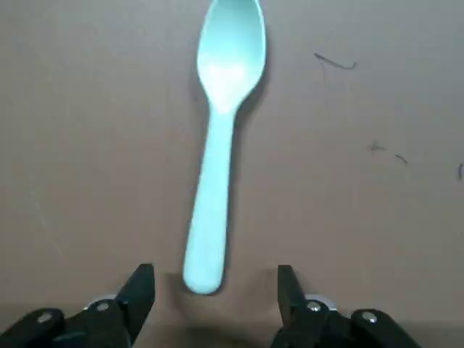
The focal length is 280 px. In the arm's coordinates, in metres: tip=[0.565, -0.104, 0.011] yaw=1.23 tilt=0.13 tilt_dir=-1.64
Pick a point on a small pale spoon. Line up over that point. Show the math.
Small pale spoon: pixel (217, 144)
Going straight down, the gripper lands at: (217, 273)
Error right in the picture ≈ 0.002 m
Error up in the picture ≈ 0.071 m
Picture right, in the arm's axes = (cos(yaw), sin(yaw)) = (cos(1.23), sin(1.23)) = (0.334, 0.942)
Picture up, in the arm's axes = (-sin(yaw), cos(yaw)) = (-0.942, 0.334)
Move = error right × picture right + error up × picture up = 0.002 × (0.334, 0.942) + 0.071 × (-0.942, 0.334) = (-0.066, 0.026) m
New position = tip + move = (0.565, -0.104) + (-0.066, 0.026) = (0.499, -0.078) m
Length of the move = √((-0.066)² + 0.026²) = 0.071 m
Lined up before moving (within 0.02 m)? 0.071 ≥ 0.02, so no
